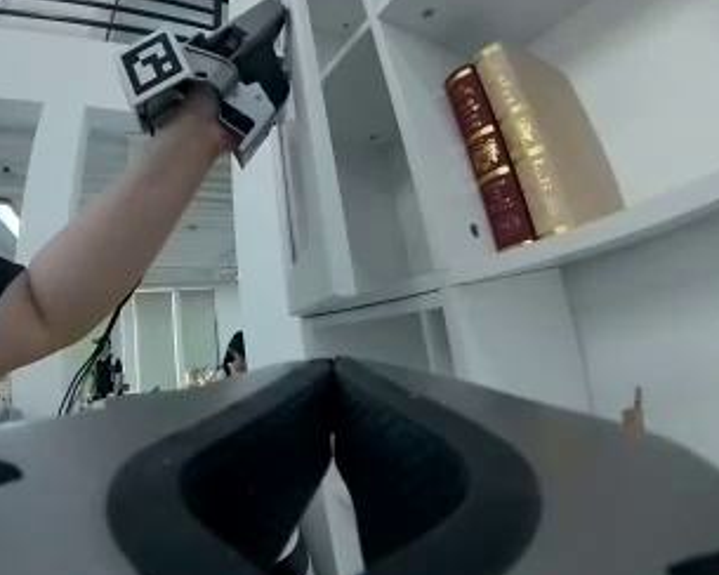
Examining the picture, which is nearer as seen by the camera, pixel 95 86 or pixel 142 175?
pixel 142 175

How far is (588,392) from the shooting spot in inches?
16.65

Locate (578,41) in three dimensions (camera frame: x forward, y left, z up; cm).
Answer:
(35.6, -30.1, 30.2)

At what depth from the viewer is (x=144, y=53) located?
0.245 metres

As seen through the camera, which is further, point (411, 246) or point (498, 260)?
point (411, 246)

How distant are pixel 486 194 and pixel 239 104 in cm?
26.4

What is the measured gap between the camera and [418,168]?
1.038ft

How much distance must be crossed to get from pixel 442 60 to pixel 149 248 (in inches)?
15.87

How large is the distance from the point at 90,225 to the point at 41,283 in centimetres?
7.7

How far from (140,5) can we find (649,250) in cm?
299.7

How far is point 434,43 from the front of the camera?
1.262 feet

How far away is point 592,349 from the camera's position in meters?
0.420

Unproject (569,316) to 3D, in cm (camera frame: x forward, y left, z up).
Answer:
(42.2, -25.7, -4.6)

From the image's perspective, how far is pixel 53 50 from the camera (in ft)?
3.795

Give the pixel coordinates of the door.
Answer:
(286, 133)

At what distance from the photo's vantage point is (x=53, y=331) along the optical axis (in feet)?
0.925

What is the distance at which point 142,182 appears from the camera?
0.910 ft

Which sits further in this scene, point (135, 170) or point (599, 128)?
point (599, 128)
